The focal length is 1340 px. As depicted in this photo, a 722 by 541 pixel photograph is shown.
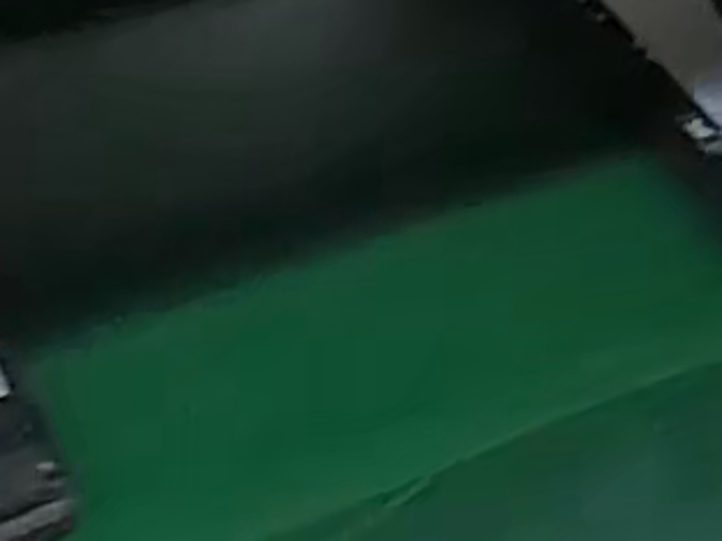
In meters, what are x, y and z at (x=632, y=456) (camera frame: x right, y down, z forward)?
(0.091, 0.062, 0.441)

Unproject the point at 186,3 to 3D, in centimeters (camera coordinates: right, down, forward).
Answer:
(-8.4, -12.9, 66.8)

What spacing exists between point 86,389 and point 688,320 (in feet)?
0.688

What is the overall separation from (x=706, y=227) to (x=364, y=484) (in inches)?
6.78

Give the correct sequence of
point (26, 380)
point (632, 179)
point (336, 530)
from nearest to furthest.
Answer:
point (336, 530) → point (26, 380) → point (632, 179)

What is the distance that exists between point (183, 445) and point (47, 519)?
4.7 centimetres

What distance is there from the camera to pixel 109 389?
0.453 m

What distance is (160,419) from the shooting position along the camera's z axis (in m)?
0.446

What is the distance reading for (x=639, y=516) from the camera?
0.429 metres

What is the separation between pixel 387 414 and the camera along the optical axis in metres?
0.446

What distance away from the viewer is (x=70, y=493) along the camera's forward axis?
43.0 cm

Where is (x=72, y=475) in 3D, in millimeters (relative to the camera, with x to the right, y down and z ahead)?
(-91, 65, 434)

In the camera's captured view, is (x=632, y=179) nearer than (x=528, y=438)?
No

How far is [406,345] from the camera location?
0.467 m

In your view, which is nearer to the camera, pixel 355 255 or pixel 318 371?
pixel 318 371

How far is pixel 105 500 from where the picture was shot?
42.8 centimetres

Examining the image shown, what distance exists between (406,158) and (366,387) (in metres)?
0.180

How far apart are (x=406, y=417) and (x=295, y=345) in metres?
0.046

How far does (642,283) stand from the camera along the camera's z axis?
0.489 metres

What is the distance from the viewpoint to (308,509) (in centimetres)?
42.3

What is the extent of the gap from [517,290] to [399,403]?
7.3cm

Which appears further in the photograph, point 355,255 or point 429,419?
point 355,255

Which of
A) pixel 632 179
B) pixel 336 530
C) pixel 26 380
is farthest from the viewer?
pixel 632 179
